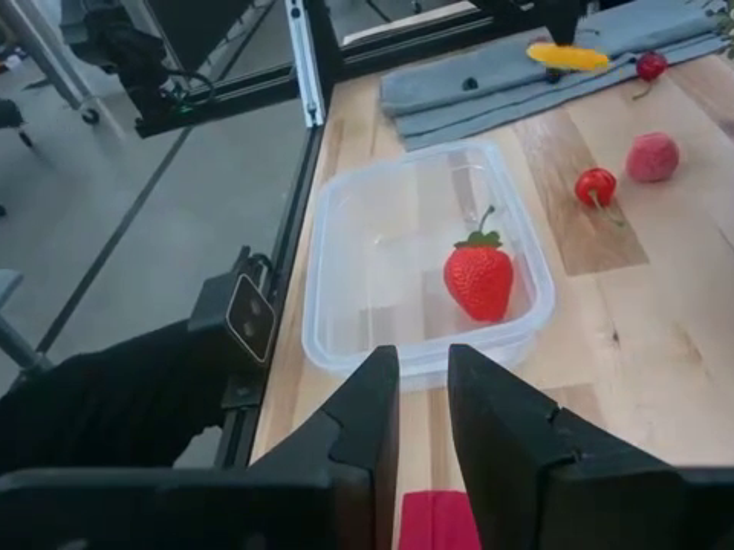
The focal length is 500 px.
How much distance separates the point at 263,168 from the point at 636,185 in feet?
7.654

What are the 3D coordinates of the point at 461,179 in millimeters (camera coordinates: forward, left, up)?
(346, -66, 66)

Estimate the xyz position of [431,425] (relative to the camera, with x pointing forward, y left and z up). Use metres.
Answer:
(0.248, -0.033, -0.075)

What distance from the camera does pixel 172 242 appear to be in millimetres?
2225

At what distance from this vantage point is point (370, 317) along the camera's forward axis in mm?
315

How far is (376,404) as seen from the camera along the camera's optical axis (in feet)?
0.249

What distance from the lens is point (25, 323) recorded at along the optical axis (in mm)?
2094

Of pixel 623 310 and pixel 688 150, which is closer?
pixel 623 310

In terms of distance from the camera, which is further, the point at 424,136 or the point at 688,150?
the point at 424,136

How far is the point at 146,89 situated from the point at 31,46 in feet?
12.333

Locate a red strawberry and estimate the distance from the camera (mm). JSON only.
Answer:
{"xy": [480, 280], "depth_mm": 267}

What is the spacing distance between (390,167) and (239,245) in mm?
1780

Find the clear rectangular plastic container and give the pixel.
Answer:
(344, 245)

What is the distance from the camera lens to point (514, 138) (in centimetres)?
41.9

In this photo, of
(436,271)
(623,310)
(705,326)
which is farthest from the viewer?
(436,271)

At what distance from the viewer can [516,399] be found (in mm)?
76

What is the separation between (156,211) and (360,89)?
2182mm

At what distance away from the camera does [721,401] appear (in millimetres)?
215

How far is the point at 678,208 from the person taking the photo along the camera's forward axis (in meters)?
0.304
